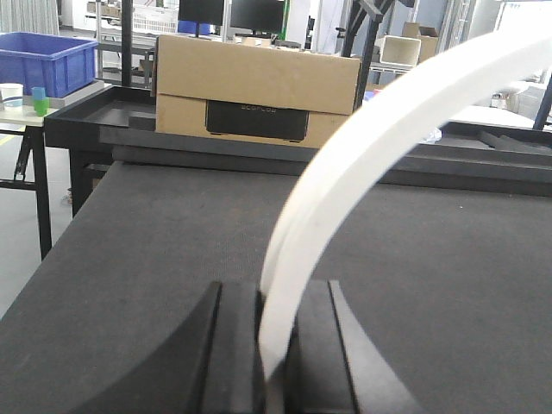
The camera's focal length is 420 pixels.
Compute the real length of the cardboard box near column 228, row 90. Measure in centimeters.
44.2
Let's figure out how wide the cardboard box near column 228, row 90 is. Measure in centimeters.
20.6
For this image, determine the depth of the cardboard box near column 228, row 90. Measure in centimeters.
94.0
